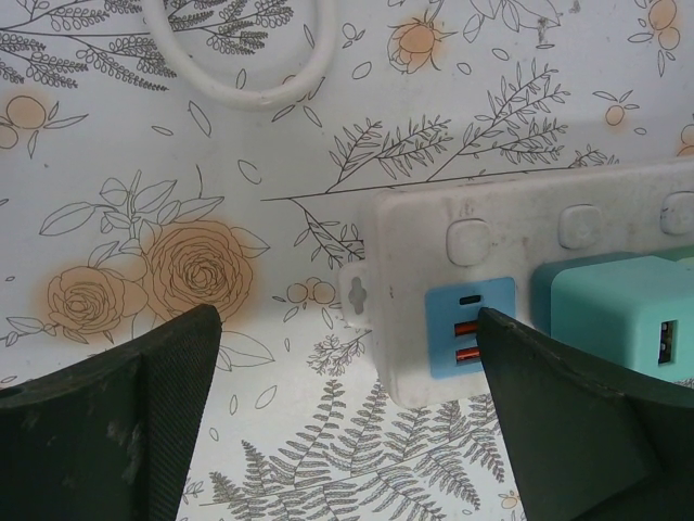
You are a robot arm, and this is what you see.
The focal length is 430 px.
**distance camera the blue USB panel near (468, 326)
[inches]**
roughly 5.9 in

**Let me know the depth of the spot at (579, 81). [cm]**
roughly 17.0 cm

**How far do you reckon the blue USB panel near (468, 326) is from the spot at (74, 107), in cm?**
roughly 15.5 cm

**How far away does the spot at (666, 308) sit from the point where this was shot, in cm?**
roughly 10.8 cm

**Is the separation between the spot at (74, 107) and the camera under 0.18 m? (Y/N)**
Y

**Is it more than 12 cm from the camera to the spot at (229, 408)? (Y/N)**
Y

